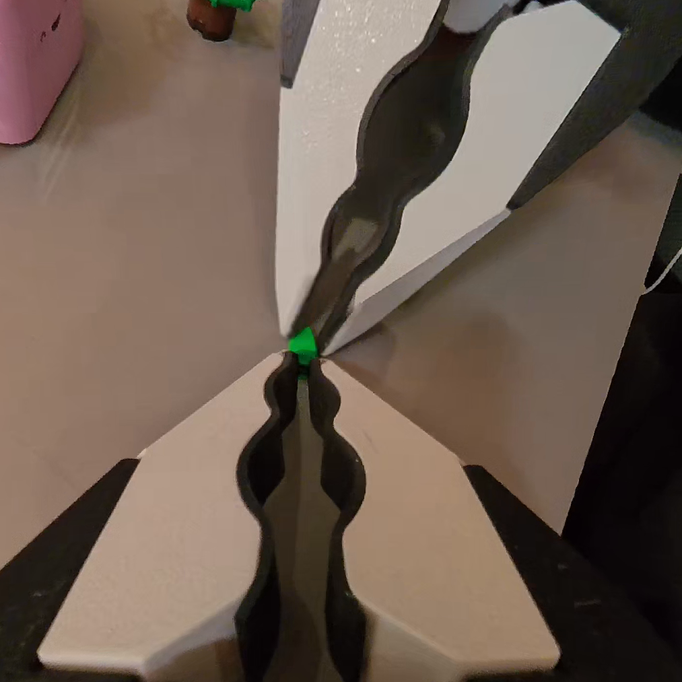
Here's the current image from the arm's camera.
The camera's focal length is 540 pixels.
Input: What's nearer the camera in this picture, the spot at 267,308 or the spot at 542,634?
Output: spot at 542,634
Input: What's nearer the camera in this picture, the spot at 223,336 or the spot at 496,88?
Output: spot at 496,88
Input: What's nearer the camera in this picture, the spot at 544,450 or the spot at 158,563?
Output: spot at 158,563
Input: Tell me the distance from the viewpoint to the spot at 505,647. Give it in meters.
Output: 0.062
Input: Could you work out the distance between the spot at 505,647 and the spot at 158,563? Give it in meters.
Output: 0.047
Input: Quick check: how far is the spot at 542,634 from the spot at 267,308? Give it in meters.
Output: 0.124
